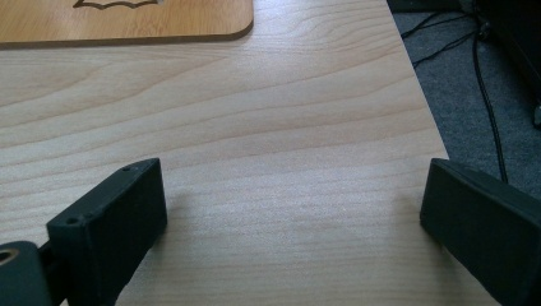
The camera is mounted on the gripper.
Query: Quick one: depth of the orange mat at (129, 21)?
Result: 13.9 centimeters
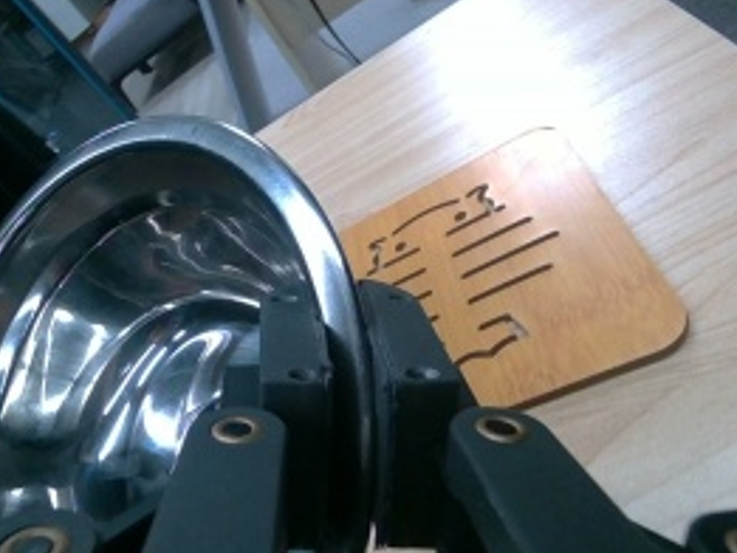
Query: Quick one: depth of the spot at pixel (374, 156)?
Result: 37.2 centimeters
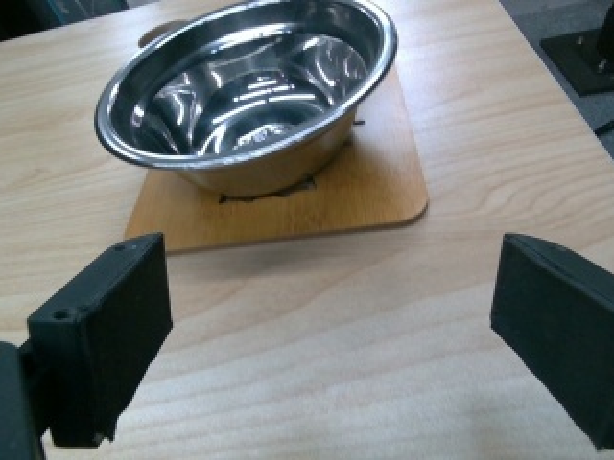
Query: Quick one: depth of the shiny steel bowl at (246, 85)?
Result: 23.3 centimeters
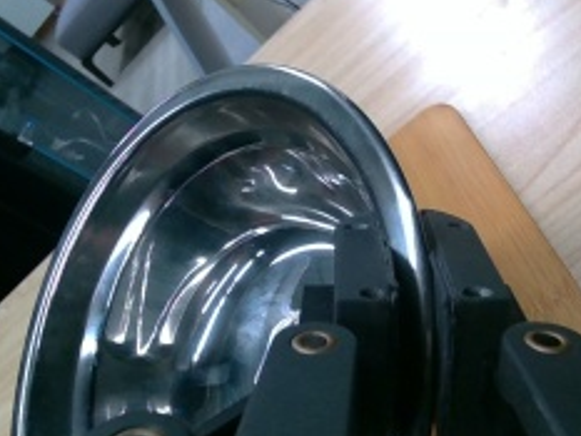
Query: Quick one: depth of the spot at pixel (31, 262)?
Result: 146.7 centimeters
